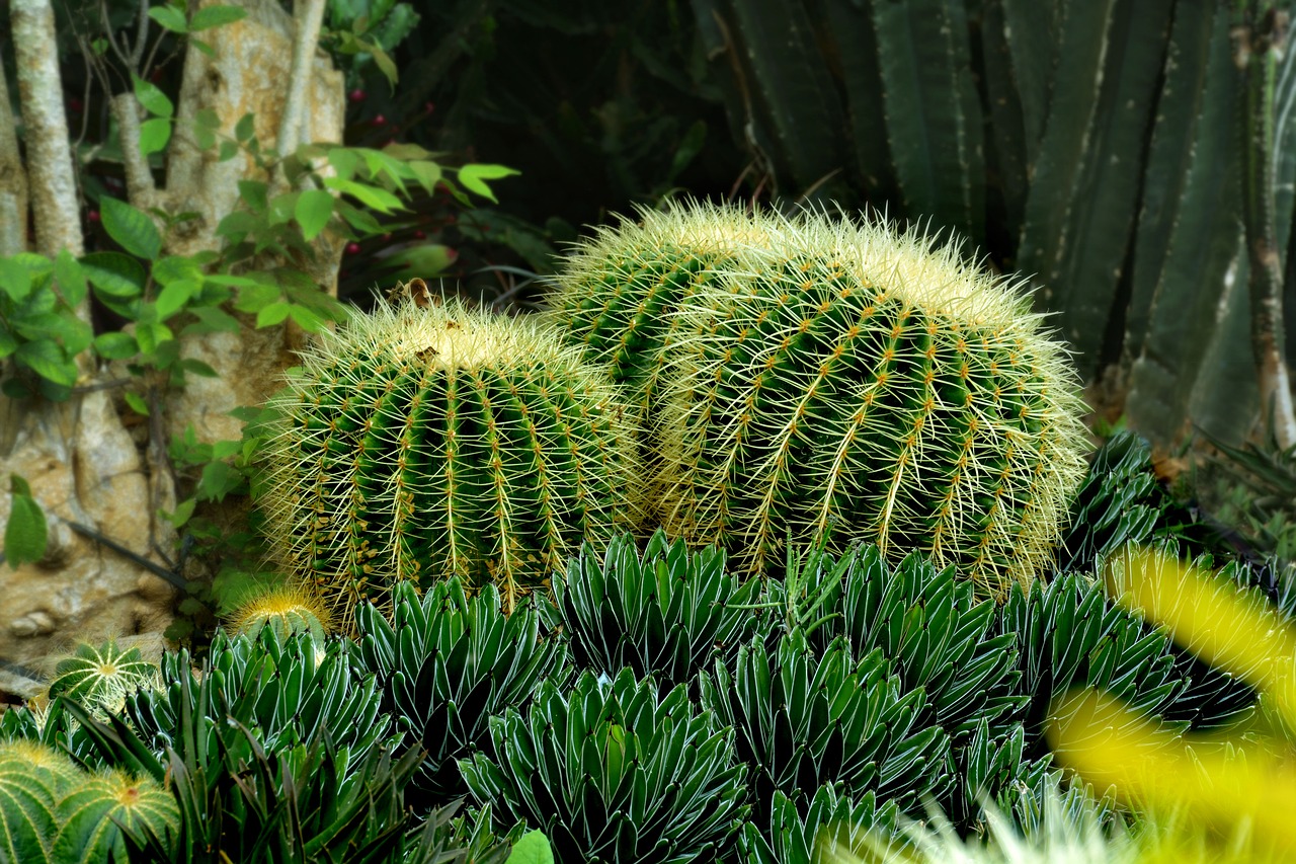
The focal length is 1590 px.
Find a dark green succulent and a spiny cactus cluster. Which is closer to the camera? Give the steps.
Dark green succulent: at (615, 772), depth ≈ 137.5 cm
Spiny cactus cluster: at (833, 389), depth ≈ 180.6 cm
Comparison: 137.5 < 180.6
Closer to the camera: dark green succulent
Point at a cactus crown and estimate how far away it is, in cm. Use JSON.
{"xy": [442, 453], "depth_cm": 180.9}
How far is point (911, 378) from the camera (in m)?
1.79
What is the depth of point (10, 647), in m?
2.08
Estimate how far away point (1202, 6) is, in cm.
249.5
